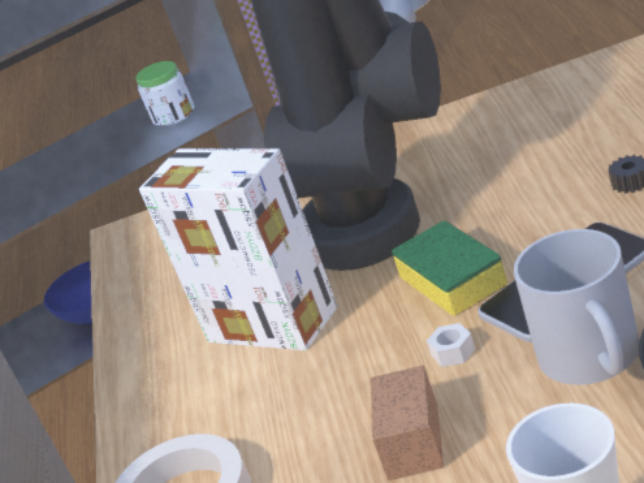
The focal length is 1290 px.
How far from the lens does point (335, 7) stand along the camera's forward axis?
1.14 m

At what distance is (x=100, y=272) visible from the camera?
1.35 m

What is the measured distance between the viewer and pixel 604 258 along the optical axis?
99.5 centimetres

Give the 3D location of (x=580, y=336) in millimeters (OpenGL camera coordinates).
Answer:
(193, -71, -955)

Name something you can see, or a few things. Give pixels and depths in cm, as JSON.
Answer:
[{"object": "nut", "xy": [450, 345], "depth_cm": 104.4}]

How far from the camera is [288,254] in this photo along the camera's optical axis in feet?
3.60

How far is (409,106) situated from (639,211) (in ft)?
0.75

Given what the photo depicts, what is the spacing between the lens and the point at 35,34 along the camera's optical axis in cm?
224.3

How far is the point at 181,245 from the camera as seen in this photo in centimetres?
111.8

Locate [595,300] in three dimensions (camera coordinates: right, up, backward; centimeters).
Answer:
(20.0, -4.3, -93.8)

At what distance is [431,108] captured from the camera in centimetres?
119.1

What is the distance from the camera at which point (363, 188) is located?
1.18m
